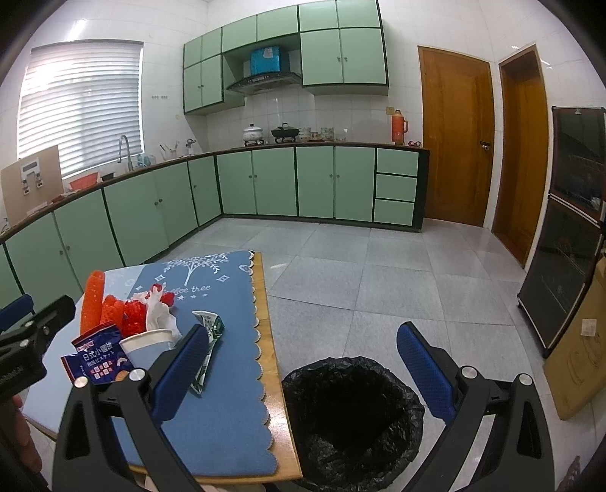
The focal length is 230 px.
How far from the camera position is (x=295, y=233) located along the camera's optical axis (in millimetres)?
2039

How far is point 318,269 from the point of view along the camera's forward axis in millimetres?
1499

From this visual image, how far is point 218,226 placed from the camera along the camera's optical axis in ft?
7.636

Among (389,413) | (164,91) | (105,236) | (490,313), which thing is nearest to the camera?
(389,413)

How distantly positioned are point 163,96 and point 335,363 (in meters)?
2.967

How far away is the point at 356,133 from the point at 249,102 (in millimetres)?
1370

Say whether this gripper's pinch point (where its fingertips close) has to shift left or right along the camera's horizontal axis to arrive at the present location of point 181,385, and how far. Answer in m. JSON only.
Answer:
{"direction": "left", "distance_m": 0.052}

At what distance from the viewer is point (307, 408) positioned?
1.731 ft

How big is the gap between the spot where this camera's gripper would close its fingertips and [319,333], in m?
0.940

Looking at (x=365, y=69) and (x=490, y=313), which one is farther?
(x=365, y=69)

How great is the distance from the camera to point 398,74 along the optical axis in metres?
1.709

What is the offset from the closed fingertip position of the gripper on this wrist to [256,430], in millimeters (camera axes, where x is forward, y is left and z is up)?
(87, 57, -167)

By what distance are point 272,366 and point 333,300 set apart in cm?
92.5

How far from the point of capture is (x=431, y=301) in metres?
1.133

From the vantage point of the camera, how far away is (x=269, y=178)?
2.182 metres

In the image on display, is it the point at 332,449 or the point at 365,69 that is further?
the point at 365,69

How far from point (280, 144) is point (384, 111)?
3.822ft

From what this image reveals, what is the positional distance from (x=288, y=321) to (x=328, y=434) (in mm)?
611

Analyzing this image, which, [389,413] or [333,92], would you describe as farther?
[333,92]

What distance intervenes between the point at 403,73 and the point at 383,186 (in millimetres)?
1367

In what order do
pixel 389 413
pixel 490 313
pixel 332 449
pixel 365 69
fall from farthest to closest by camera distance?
pixel 365 69 → pixel 490 313 → pixel 332 449 → pixel 389 413

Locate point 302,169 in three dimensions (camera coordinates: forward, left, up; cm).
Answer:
(203.5, 1.0, 81.6)

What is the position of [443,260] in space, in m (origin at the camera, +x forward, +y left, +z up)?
(1.516, -1.048, -0.016)

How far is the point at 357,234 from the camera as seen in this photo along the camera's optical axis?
197.1 cm

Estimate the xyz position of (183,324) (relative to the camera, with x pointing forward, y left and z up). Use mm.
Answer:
(376, 220, -123)

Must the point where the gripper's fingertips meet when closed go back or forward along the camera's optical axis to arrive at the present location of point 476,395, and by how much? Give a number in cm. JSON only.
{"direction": "back", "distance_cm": 7.9}

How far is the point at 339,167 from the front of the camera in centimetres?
192.0
